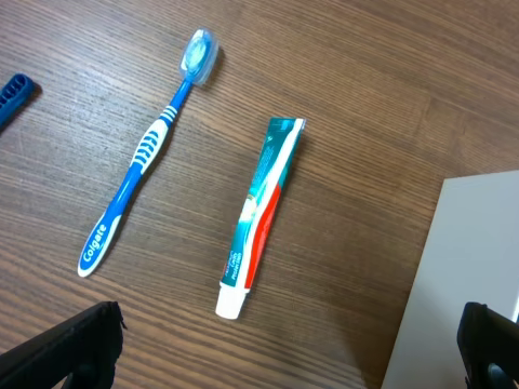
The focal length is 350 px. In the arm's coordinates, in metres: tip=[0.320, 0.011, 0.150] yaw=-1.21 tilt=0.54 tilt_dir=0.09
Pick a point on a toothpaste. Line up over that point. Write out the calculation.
Toothpaste: pixel (285, 128)
Spot straight below the gripper: (257, 257)
Error right in the picture ≈ 0.018 m
Error up in the picture ≈ 0.090 m
Picture right, in the arm's axes = (cos(yaw), sin(yaw)) = (cos(-1.21), sin(-1.21)) = (0.353, -0.936)
Picture up, in the arm's axes = (-sin(yaw), cos(yaw)) = (0.936, 0.353)
Move = error right × picture right + error up × picture up = 0.018 × (0.353, -0.936) + 0.090 × (0.936, 0.353) = (0.091, 0.015) m
New position = tip + move = (0.320, 0.011) + (0.091, 0.015) = (0.411, 0.026) m
Distance to move = √(0.091² + 0.015²) = 0.092 m
Lined up before the move (within 0.02 m)? 0.092 ≥ 0.02, so no
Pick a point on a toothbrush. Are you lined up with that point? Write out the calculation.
Toothbrush: pixel (197, 63)
Spot straight below the gripper: (257, 257)
Error right in the picture ≈ -0.042 m
Error up in the picture ≈ 0.129 m
Picture right, in the arm's axes = (cos(yaw), sin(yaw)) = (cos(-1.21), sin(-1.21)) = (0.353, -0.936)
Picture up, in the arm's axes = (-sin(yaw), cos(yaw)) = (0.936, 0.353)
Move = error right × picture right + error up × picture up = -0.042 × (0.353, -0.936) + 0.129 × (0.936, 0.353) = (0.106, 0.085) m
New position = tip + move = (0.320, 0.011) + (0.106, 0.085) = (0.426, 0.096) m
Distance to move = √(0.106² + 0.085²) = 0.136 m
Lined up (within 0.02 m)? 0.136 ≥ 0.02, so no
